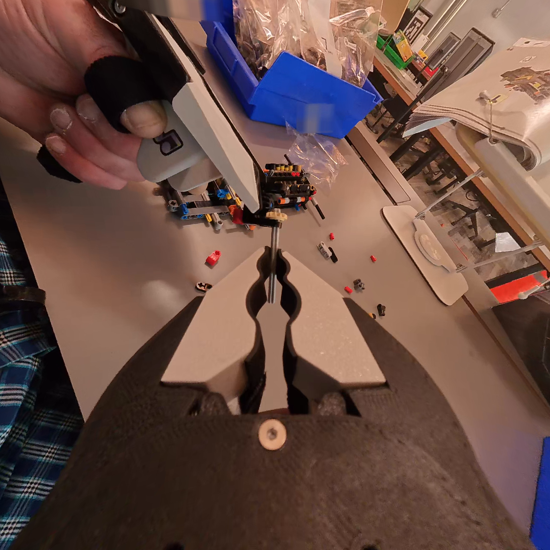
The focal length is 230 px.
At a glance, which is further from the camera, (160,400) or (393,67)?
(393,67)

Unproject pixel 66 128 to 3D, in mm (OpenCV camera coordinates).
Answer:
(-126, -88, 139)

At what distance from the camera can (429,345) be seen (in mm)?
341

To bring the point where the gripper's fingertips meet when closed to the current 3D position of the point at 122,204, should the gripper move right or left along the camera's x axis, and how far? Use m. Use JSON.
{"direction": "left", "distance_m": 0.138}

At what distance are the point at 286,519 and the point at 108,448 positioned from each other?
4.0 centimetres

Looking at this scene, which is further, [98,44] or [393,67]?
[393,67]

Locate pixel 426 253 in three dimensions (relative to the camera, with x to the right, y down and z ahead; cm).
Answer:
(30.3, -4.3, 46.2)

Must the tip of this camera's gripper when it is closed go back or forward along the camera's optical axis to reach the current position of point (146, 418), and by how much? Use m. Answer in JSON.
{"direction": "back", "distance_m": 0.097}

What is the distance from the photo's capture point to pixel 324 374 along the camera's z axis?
66 mm

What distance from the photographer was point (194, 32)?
0.42 metres

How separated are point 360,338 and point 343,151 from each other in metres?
0.54

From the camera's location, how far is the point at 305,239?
31.2 centimetres

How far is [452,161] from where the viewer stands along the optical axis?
1498 millimetres

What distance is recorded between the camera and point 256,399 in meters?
0.19

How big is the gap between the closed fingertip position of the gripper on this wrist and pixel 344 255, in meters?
0.21

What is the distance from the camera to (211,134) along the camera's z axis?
4.51 inches

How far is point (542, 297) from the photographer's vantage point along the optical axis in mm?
456

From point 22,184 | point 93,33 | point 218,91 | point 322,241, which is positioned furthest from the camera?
point 218,91

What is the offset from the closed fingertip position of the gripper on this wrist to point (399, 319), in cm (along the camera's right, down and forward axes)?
(17.9, 7.9, 18.1)

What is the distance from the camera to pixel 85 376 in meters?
0.14

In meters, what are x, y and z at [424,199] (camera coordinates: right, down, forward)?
(2.057, -1.039, 3.165)

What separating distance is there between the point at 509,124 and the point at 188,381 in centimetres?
50.9

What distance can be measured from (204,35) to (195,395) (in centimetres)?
61.9

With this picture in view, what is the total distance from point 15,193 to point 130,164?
0.311 ft

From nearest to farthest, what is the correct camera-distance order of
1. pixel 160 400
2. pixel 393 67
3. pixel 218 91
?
pixel 160 400 → pixel 218 91 → pixel 393 67

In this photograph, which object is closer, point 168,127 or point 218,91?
point 168,127

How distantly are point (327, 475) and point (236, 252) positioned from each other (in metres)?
0.22
